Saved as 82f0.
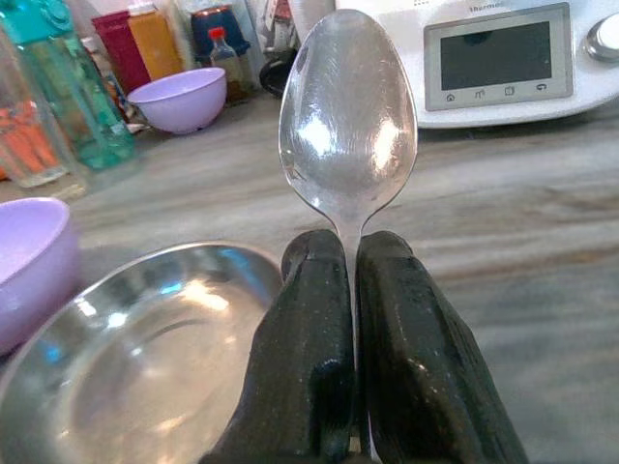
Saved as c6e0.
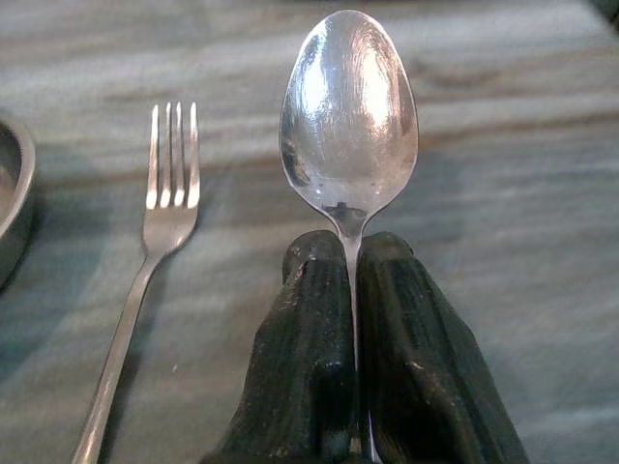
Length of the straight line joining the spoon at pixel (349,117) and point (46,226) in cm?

12.8 cm

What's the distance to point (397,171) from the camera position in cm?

11.6 cm

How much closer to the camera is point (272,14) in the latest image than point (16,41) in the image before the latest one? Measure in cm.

14.0 cm

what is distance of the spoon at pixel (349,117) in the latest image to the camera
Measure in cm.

11.7 cm

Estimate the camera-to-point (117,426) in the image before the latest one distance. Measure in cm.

19.7 cm

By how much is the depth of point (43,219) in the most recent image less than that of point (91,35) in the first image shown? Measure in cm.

42.3 cm

